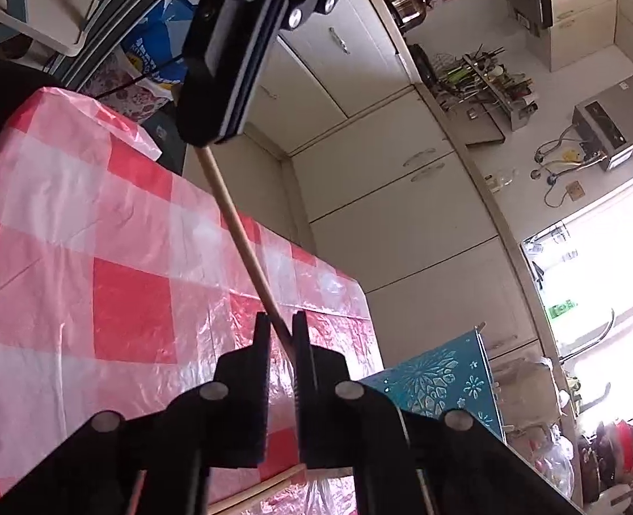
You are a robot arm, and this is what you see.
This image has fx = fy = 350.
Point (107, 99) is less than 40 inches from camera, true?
yes
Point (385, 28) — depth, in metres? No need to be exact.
1.05 metres
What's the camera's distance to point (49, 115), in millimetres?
142 millimetres
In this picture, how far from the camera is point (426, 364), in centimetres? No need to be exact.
29 centimetres
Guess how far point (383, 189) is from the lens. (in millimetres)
1318 millimetres
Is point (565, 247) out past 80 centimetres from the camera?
yes
